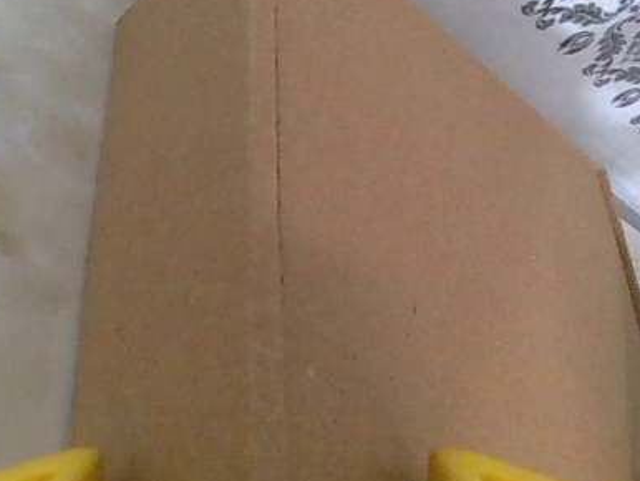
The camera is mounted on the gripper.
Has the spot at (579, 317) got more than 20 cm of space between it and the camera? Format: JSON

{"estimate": false}

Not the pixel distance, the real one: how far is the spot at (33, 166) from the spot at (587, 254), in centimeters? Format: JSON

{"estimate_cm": 13.8}

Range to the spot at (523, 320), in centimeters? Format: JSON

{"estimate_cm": 13.7}

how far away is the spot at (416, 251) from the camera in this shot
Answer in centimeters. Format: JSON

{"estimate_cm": 11.4}

